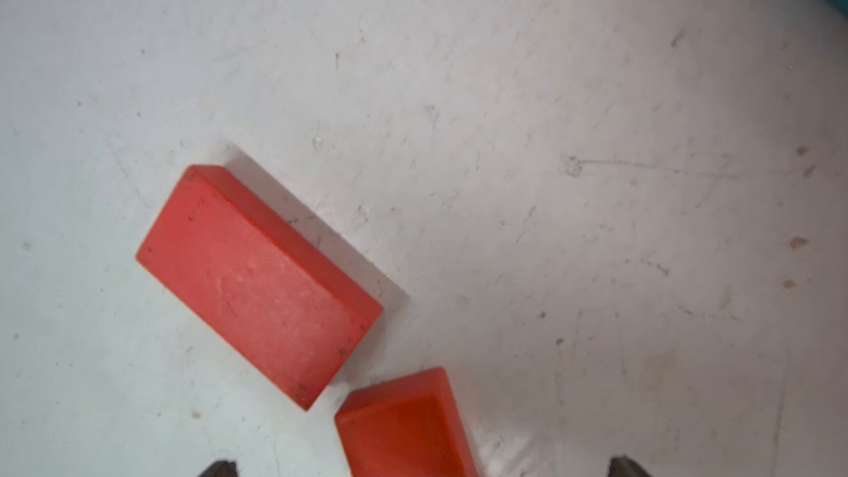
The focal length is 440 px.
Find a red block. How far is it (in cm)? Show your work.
Position in the image: (225, 255)
Endpoints: (167, 203), (346, 360)
Span in pixels = sqrt((346 - 167)^2 + (360 - 203)^2) = 238 px
Physical span ≈ 5.9 cm
Depth = focal length * physical span / span in pixels = 440 * 5.9 / 238 = 10.9 cm
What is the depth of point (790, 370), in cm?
11.0
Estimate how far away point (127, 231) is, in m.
0.131
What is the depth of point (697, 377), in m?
0.113
